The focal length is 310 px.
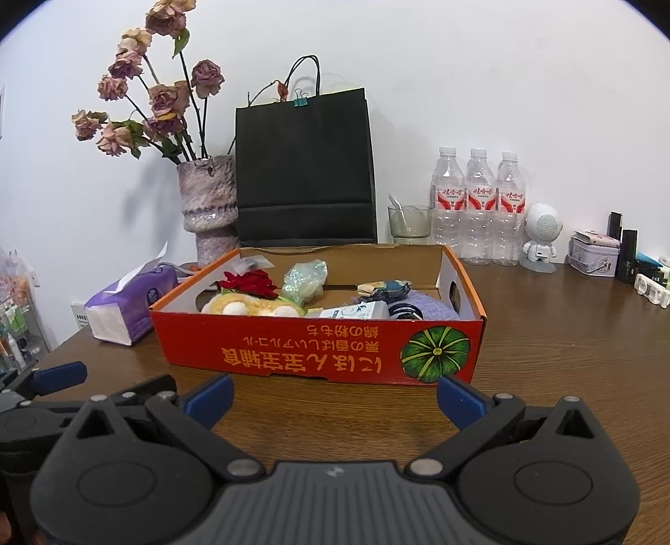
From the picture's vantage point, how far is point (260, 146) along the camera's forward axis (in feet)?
1.665

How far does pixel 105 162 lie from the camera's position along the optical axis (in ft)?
2.253

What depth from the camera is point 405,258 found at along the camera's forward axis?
451mm

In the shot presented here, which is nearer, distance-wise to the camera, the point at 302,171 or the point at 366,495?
the point at 366,495

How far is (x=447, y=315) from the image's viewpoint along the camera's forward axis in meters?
0.309

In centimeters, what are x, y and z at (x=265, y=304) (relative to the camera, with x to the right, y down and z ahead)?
(-7.4, 0.3, 31.8)

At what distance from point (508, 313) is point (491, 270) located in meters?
0.187

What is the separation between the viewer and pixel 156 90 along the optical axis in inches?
14.95

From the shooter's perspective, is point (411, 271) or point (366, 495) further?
point (411, 271)

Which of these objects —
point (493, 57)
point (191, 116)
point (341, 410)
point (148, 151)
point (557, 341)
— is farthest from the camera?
point (148, 151)

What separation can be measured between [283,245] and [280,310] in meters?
0.286

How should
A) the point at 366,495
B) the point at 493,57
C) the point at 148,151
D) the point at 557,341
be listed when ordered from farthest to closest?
the point at 148,151 > the point at 493,57 > the point at 557,341 > the point at 366,495

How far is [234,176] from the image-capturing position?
58.8 centimetres

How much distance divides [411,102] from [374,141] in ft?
0.374

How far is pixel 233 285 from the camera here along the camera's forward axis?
0.321m

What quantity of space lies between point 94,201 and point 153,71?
1.540 feet

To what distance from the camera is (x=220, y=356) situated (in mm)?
297

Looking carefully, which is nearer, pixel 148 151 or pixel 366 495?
pixel 366 495

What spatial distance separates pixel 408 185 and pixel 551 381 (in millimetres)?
468

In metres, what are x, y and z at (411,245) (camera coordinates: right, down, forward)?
(0.109, -0.082, 0.441)

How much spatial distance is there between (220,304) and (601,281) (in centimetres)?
68.6

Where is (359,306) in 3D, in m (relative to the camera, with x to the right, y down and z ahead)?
(0.022, 0.004, 0.302)

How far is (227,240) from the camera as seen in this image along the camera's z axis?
616 mm
